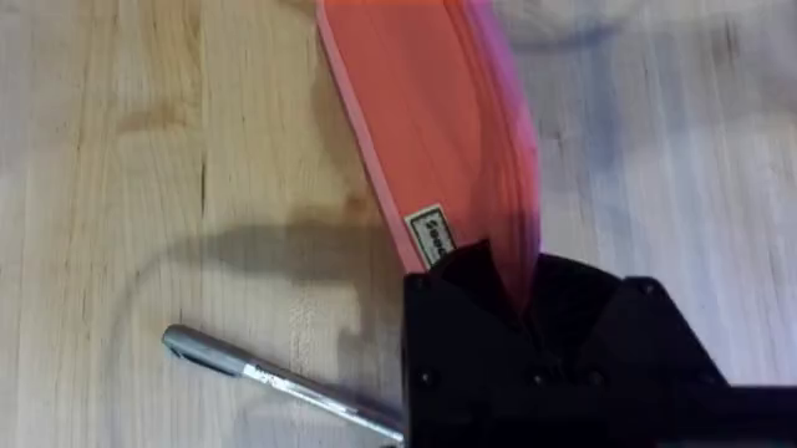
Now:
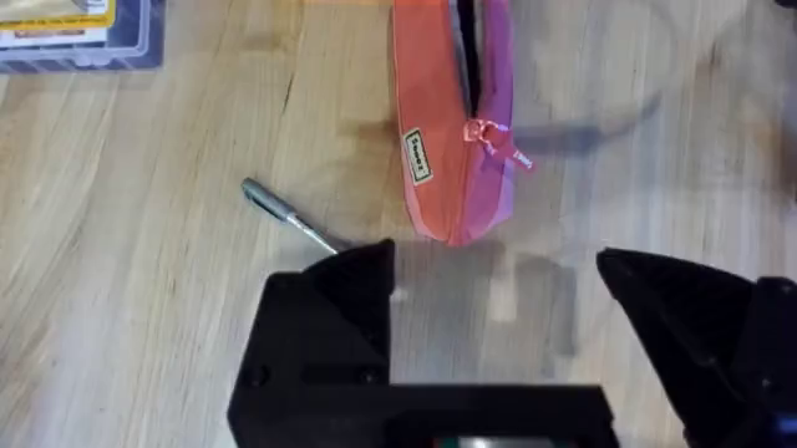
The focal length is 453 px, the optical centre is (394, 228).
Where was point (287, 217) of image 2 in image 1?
[242, 371]
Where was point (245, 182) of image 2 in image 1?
[168, 333]
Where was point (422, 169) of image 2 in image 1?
hidden
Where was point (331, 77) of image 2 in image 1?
[261, 151]
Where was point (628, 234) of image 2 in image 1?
[685, 282]
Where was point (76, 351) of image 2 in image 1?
out of view
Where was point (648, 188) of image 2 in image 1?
[694, 218]
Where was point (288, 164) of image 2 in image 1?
[226, 290]
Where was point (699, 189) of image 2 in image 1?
[750, 207]
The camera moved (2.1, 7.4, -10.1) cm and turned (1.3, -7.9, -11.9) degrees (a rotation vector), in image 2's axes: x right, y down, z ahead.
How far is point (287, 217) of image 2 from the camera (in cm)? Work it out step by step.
Same point in image 1: (242, 371)
Lens distortion: small
With the camera's turn undone = (242, 371) rotated by (-1.3, 7.9, 11.9) degrees = (282, 349)
Shift in y = 349 - 217 = 132 px
Pixels from centre = 349 - 228 = 121 px
Depth = (focal length · move down - pixels from centre · move ahead) / shift = (453 · 7.4 - 121 · (-10.1)) / 132 = (3352.2 - (-1222.1)) / 132 = 4574.3 / 132 = 34.7 cm
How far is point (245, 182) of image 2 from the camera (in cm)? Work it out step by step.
Same point in image 1: (168, 333)
Lens distortion: small
With the camera's turn undone = (168, 333) rotated by (-1.3, 7.9, 11.9) degrees = (224, 297)
Shift in y = 297 - 182 = 115 px
Pixels from centre = 297 - 228 = 69 px
Depth = (focal length · move down - pixels from centre · move ahead) / shift = (453 · 7.4 - 69 · (-10.1)) / 115 = (3352.2 - (-696.9)) / 115 = 4049.1 / 115 = 35.2 cm
